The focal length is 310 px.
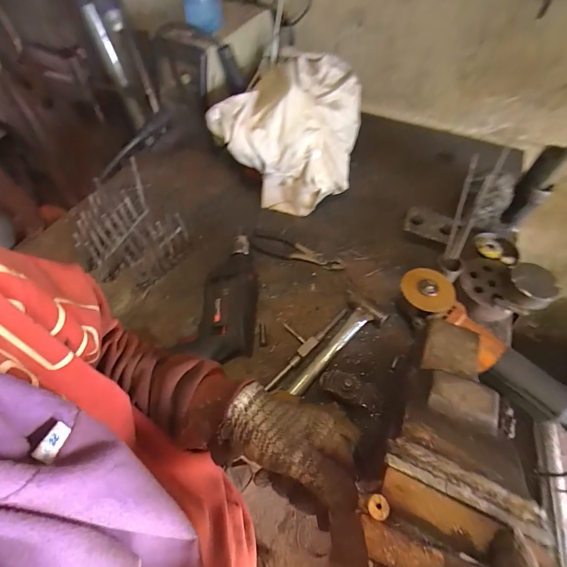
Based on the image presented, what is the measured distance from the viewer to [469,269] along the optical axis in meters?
0.551

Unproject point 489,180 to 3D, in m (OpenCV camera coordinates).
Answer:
(0.292, -0.145, 0.440)

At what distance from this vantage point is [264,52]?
25.35 inches

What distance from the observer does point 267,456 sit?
271 mm

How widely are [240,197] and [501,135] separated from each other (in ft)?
2.268

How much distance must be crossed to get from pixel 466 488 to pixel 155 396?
11.20 inches

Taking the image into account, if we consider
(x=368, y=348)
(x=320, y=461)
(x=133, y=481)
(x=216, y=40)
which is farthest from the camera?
(x=216, y=40)

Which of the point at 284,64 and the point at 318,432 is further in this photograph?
the point at 284,64

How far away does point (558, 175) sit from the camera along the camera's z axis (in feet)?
2.788

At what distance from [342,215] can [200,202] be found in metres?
0.322

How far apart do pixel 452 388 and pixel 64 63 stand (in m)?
1.283

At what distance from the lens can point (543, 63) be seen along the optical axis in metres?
0.652

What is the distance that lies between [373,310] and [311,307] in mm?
110

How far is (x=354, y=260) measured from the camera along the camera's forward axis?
61.7 cm

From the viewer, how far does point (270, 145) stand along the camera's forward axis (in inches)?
23.15

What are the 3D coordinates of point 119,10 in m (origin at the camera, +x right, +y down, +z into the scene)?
(-0.433, -0.721, 0.822)

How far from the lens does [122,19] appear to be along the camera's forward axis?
2.793 feet

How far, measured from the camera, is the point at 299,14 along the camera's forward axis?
72.6cm

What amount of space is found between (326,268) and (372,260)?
3.76 inches

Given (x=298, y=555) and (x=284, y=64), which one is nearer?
(x=284, y=64)

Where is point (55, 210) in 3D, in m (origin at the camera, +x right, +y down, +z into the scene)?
(-0.828, -0.264, 1.127)

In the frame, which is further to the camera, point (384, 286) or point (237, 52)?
point (237, 52)

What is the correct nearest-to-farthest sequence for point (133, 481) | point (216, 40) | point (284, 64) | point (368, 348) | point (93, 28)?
1. point (133, 481)
2. point (368, 348)
3. point (216, 40)
4. point (284, 64)
5. point (93, 28)
